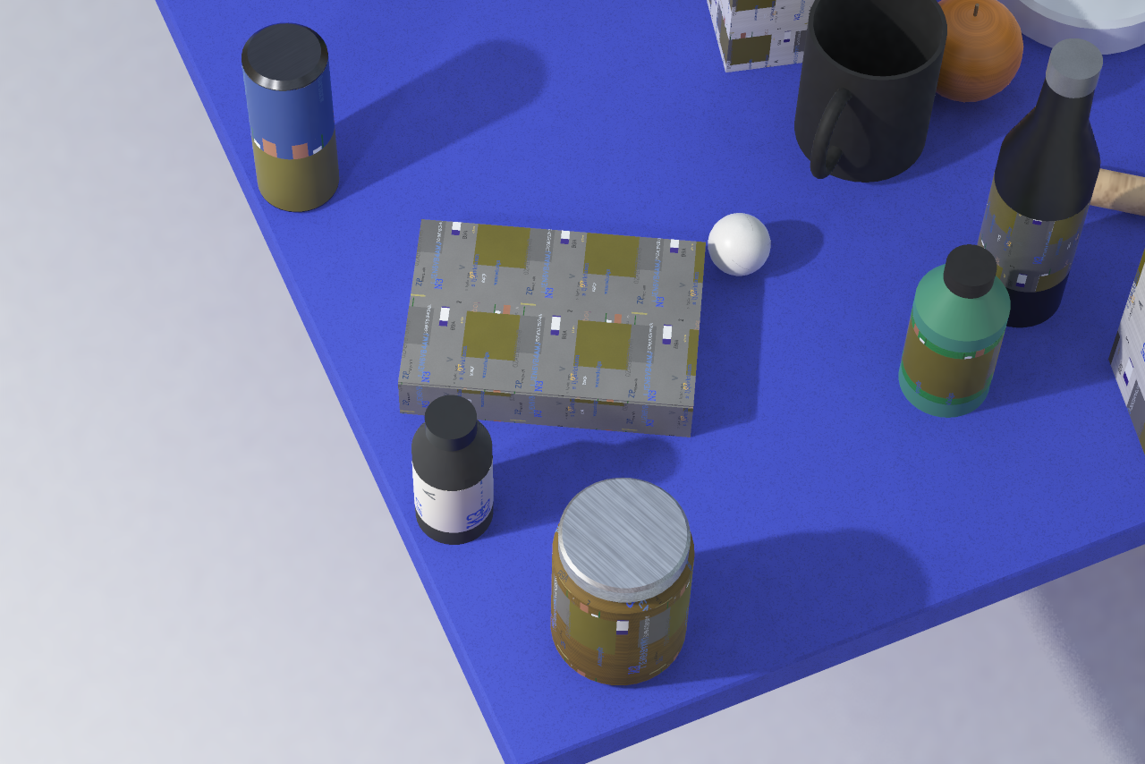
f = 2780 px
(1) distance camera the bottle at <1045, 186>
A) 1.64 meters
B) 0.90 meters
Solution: A) 1.64 meters
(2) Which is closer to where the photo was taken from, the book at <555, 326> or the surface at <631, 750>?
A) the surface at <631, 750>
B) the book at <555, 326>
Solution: B) the book at <555, 326>
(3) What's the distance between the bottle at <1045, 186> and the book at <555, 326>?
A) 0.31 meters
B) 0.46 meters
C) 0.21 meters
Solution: A) 0.31 meters
